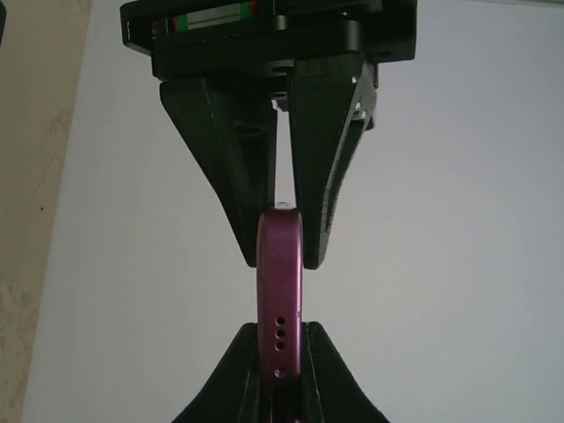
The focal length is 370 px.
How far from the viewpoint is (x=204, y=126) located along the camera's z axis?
12.6 centimetres

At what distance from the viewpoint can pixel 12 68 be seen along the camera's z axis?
1.571ft

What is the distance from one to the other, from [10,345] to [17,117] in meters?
0.316

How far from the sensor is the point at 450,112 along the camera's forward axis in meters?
0.683

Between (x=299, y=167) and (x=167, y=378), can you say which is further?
(x=167, y=378)

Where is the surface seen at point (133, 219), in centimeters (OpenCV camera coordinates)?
(-24.6, 1.3, 61.2)

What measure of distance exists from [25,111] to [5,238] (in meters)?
0.178

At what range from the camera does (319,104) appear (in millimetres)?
112

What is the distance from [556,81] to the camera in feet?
2.339

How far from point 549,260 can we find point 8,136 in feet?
2.824

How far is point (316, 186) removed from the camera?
12.5 centimetres

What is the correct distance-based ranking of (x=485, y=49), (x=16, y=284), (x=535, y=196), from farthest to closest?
(x=485, y=49) → (x=535, y=196) → (x=16, y=284)

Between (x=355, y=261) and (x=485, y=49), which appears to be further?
(x=485, y=49)

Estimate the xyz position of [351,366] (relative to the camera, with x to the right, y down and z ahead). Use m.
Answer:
(0.111, 0.247, 0.588)

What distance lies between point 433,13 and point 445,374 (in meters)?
0.662

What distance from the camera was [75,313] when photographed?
0.579 m

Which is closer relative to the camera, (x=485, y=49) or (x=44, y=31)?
(x=44, y=31)

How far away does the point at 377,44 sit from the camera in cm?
12.5

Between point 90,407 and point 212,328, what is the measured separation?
0.216m

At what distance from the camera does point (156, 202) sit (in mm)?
620

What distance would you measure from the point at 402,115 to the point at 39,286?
2.212 ft

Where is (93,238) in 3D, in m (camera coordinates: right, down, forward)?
(-0.310, 0.045, 0.602)

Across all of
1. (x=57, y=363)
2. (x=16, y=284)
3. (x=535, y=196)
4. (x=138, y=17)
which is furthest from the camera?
(x=535, y=196)
